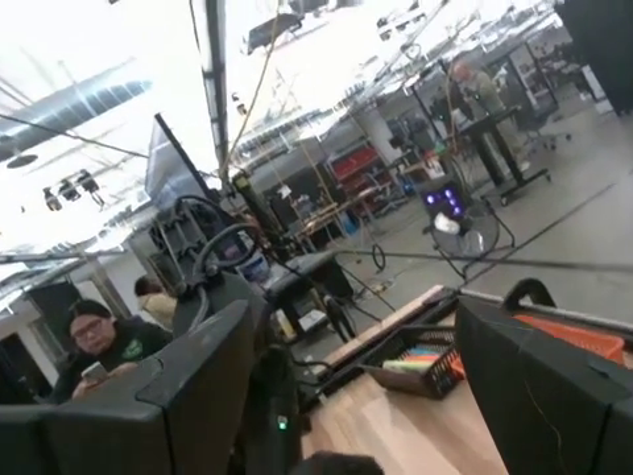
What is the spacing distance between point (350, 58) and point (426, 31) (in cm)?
84.8

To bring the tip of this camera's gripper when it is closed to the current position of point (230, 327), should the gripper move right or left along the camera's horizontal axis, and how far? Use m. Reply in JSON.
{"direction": "left", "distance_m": 0.027}

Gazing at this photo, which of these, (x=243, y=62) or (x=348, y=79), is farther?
(x=348, y=79)

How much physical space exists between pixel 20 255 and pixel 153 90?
203.5 cm

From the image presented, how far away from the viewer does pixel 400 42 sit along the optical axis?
4.505 metres

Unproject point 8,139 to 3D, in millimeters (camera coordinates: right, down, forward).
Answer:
(-2431, -775, 3324)

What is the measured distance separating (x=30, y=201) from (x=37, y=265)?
635 mm

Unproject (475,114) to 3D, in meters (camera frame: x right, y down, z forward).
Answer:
(1.627, -1.263, 4.388)

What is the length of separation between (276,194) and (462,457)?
428.3 cm

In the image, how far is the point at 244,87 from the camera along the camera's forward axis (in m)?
4.380

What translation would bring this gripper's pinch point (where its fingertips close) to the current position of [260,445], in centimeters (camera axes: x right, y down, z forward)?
(-4.7, 12.1, 17.7)

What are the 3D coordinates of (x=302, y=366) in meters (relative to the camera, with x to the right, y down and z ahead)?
(-0.027, 0.248, 0.825)

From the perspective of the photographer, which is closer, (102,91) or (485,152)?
(102,91)

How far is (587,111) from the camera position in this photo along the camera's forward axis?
4.666 meters

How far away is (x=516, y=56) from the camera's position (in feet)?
14.889

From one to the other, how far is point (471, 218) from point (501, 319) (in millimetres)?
3624

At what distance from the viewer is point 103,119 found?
3.688m

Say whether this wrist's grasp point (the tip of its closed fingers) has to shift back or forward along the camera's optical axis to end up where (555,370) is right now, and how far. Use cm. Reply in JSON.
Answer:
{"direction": "back", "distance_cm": 4.0}

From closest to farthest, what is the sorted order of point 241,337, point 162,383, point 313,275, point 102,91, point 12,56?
point 162,383 → point 241,337 → point 313,275 → point 12,56 → point 102,91

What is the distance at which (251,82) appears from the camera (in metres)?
4.331

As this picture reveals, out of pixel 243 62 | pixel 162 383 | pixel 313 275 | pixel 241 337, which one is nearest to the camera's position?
pixel 162 383

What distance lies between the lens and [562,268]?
2.618 metres

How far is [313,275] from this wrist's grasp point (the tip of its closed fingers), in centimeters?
115.3

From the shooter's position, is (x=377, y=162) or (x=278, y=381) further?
(x=377, y=162)

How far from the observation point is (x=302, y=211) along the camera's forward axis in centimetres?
465.3

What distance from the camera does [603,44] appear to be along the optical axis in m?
4.383

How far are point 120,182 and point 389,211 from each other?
111.25 inches
